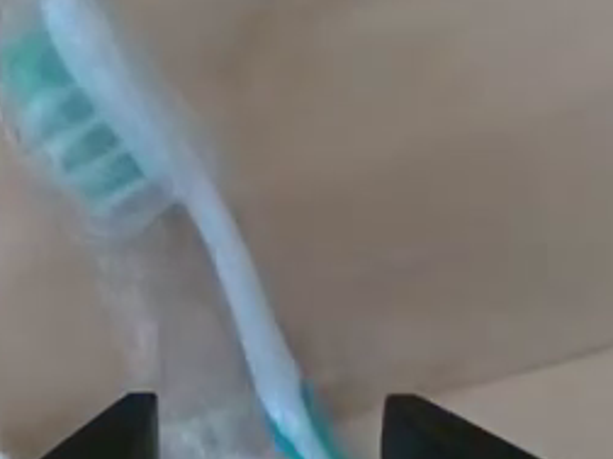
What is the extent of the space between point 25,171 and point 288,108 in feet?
0.148

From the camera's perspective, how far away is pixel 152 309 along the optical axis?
137 millimetres

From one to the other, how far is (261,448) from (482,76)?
0.075m

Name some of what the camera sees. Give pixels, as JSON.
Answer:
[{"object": "clear wrapper", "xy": [195, 253]}]

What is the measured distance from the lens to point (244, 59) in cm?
12.6

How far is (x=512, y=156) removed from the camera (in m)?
0.133

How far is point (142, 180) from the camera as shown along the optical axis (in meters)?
0.130

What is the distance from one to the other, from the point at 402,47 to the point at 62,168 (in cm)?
5.8

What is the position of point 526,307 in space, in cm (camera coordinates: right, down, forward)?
(3.7, 1.4, 14.1)

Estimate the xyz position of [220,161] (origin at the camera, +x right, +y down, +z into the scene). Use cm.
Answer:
(-1.5, -1.1, 13.1)

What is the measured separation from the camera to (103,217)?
0.132 meters

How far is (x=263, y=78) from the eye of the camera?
127 millimetres

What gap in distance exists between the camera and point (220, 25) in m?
0.125

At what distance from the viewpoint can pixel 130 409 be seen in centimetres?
9.8

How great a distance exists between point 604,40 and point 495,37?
0.016 m
